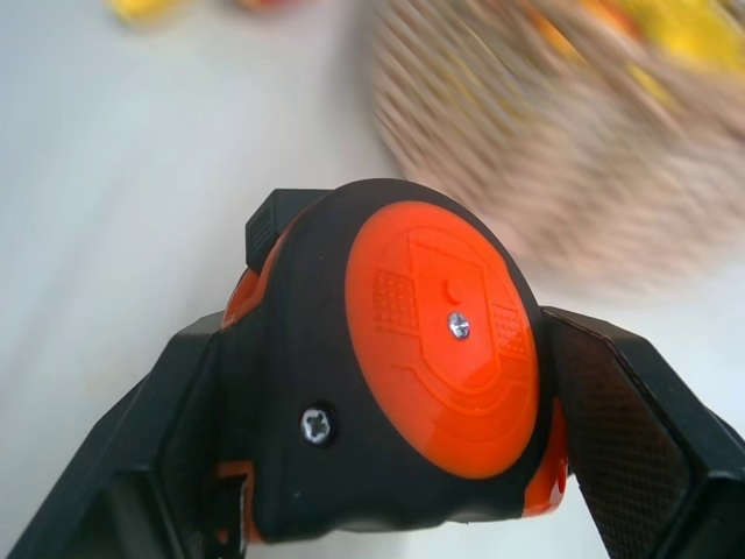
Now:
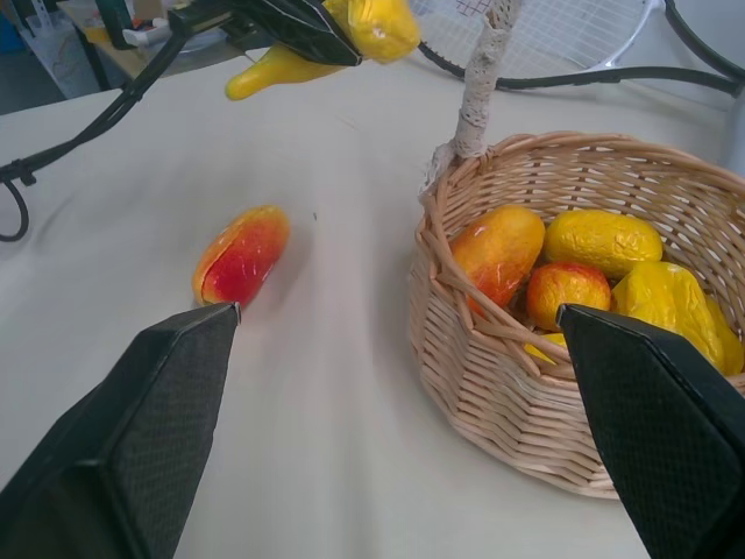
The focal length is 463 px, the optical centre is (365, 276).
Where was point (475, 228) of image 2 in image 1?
out of view
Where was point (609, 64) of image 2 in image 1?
out of view
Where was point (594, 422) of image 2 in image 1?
on the gripper
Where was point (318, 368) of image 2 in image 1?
[308, 90]
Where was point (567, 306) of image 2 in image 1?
on the gripper
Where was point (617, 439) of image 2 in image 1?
on the gripper
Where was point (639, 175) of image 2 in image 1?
out of view
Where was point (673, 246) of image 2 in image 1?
out of view
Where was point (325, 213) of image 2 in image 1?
out of view
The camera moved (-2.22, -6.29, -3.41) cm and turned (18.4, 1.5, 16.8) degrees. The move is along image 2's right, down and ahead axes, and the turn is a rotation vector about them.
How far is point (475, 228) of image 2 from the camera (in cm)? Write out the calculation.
Same point in image 1: out of view, so can't triangulate
Depth ~ 29.7 cm
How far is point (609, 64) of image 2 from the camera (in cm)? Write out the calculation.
Same point in image 1: out of view, so can't triangulate
Depth ~ 54.9 cm
